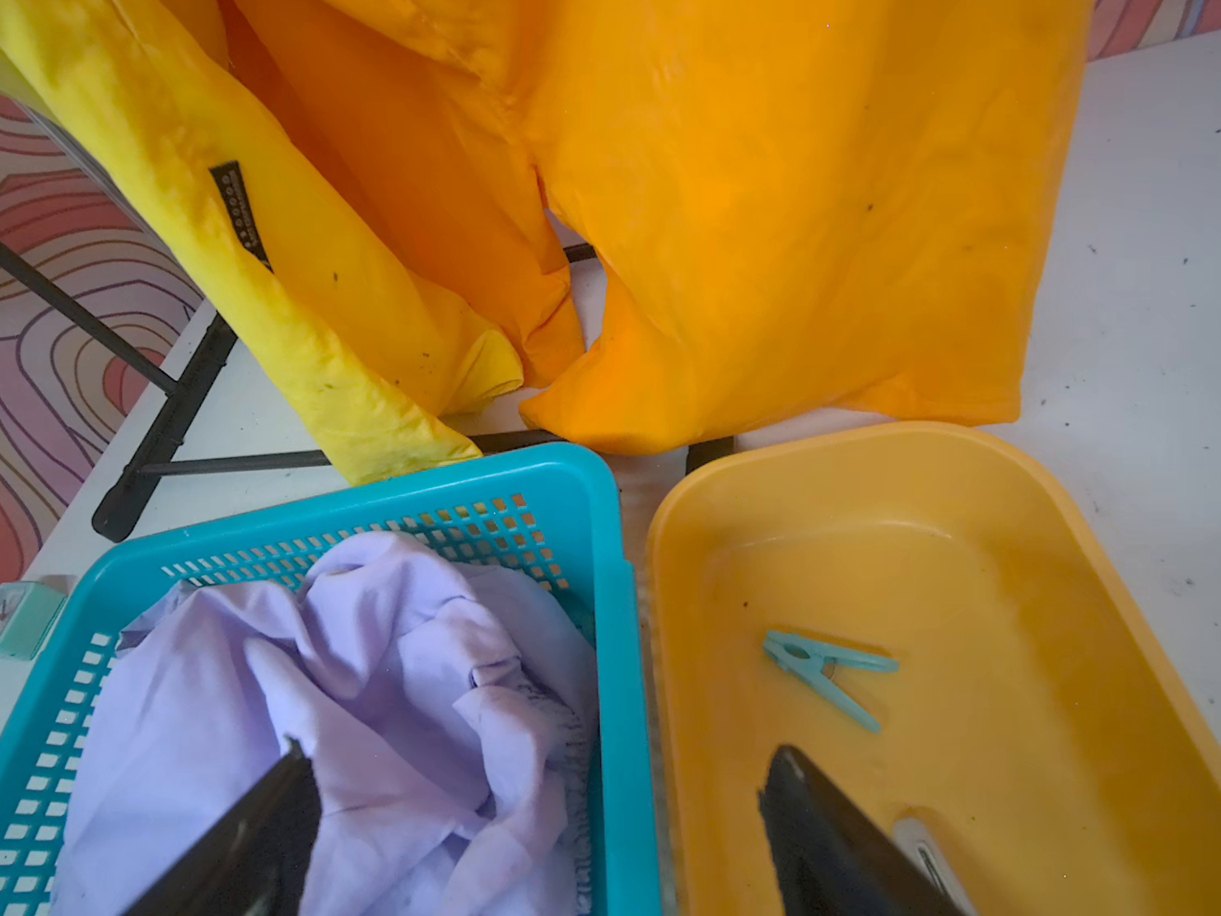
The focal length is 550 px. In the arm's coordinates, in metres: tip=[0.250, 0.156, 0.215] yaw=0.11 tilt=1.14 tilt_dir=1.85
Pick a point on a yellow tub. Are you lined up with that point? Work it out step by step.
Yellow tub: pixel (1064, 526)
Going straight down, the gripper lands at: (677, 847)
Error right in the image: about 0.161 m
Error up in the image: about 0.096 m
Image right, in the arm's axes = (cos(yaw), sin(yaw)) = (cos(0.11), sin(0.11)) = (0.994, 0.110)
Image up, in the arm's axes = (-sin(yaw), cos(yaw)) = (-0.110, 0.994)
Move = error right * image right + error up * image up = 0.161 * (0.994, 0.110) + 0.096 * (-0.110, 0.994) = (0.149, 0.113) m
Target = tip + move = (0.250, 0.156) + (0.149, 0.113) = (0.399, 0.269) m
Length of the move = sqrt(0.149^2 + 0.113^2) = 0.187 m
Lined up (within 0.02 m)? 0.187 >= 0.02, so no
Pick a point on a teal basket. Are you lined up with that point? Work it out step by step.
Teal basket: pixel (627, 740)
Going straight down, the gripper lands at: (677, 847)
Error right in the image: about -0.008 m
Error up in the image: about 0.027 m
Image right, in the arm's axes = (cos(yaw), sin(yaw)) = (cos(0.11), sin(0.11)) = (0.994, 0.110)
Image up, in the arm's axes = (-sin(yaw), cos(yaw)) = (-0.110, 0.994)
Move = error right * image right + error up * image up = -0.008 * (0.994, 0.110) + 0.027 * (-0.110, 0.994) = (-0.011, 0.026) m
Target = tip + move = (0.250, 0.156) + (-0.011, 0.026) = (0.239, 0.182) m
Length of the move = sqrt((-0.011)^2 + 0.026^2) = 0.028 m
Lined up (within 0.02 m)? 0.028 >= 0.02, so no
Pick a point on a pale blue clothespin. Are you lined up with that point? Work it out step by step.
Pale blue clothespin: pixel (813, 661)
Going straight down, the gripper lands at: (677, 847)
Error right in the image: about 0.065 m
Error up in the image: about 0.073 m
Image right, in the arm's axes = (cos(yaw), sin(yaw)) = (cos(0.11), sin(0.11)) = (0.994, 0.110)
Image up, in the arm's axes = (-sin(yaw), cos(yaw)) = (-0.110, 0.994)
Move = error right * image right + error up * image up = 0.065 * (0.994, 0.110) + 0.073 * (-0.110, 0.994) = (0.057, 0.080) m
Target = tip + move = (0.250, 0.156) + (0.057, 0.080) = (0.307, 0.236) m
Length of the move = sqrt(0.057^2 + 0.080^2) = 0.098 m
Lined up (within 0.02 m)? 0.098 >= 0.02, so no
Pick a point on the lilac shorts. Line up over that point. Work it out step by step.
Lilac shorts: pixel (380, 697)
Going straight down, the gripper lands at: (677, 847)
Error right in the image: about -0.129 m
Error up in the image: about 0.056 m
Image right, in the arm's axes = (cos(yaw), sin(yaw)) = (cos(0.11), sin(0.11)) = (0.994, 0.110)
Image up, in the arm's axes = (-sin(yaw), cos(yaw)) = (-0.110, 0.994)
Move = error right * image right + error up * image up = -0.129 * (0.994, 0.110) + 0.056 * (-0.110, 0.994) = (-0.134, 0.041) m
Target = tip + move = (0.250, 0.156) + (-0.134, 0.041) = (0.116, 0.197) m
Length of the move = sqrt((-0.134)^2 + 0.041^2) = 0.140 m
Lined up before the move (within 0.02 m)? 0.140 >= 0.02, so no
